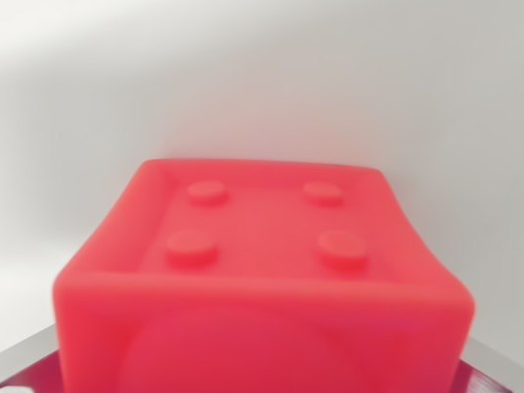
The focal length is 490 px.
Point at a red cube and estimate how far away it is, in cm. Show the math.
Location: (233, 277)
Endpoints: (57, 278), (454, 278)
Size in pixels = 454 - 57 = 397 px
True size ≈ 5.5 cm
Depth = focal length · true size / size in pixels = 490 · 5.5 / 397 = 6.8 cm
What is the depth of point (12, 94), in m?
0.109
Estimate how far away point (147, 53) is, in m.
0.106
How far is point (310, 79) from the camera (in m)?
0.107
